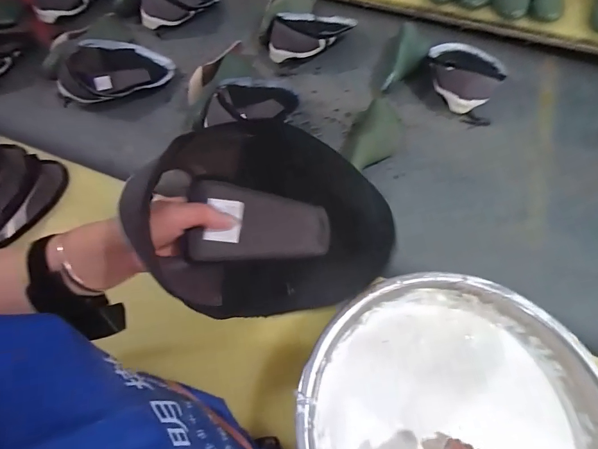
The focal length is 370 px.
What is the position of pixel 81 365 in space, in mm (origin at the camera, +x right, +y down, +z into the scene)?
(-149, 97, 255)

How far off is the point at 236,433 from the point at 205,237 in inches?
8.82

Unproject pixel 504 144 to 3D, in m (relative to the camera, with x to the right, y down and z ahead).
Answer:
(0.424, -0.166, 0.769)

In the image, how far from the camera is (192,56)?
97.9 cm

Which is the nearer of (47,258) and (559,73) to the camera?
(47,258)

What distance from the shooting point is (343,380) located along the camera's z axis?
45.2 centimetres

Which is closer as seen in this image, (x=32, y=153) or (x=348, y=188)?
(x=348, y=188)

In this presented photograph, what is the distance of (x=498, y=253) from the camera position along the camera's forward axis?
68.2cm

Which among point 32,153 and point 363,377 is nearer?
point 363,377

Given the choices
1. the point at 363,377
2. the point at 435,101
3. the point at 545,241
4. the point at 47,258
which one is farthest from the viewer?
the point at 435,101

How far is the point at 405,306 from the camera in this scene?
0.49 m

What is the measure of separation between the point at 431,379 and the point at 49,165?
73.3cm

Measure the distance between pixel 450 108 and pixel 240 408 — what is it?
27.54 inches

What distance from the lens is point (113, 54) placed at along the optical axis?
869 millimetres

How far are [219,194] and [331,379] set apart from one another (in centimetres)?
26.2

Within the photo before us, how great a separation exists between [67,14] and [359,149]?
88.5cm

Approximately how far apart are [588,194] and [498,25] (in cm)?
47.8

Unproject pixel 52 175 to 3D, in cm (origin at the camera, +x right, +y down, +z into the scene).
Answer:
(-45.3, -9.0, 68.5)

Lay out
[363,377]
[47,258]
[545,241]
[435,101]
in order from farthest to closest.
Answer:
[435,101] → [545,241] → [363,377] → [47,258]

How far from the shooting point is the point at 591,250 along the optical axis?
0.66 m

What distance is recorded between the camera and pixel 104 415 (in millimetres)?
235

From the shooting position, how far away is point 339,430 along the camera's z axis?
0.43 metres

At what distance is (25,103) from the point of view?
0.86 meters
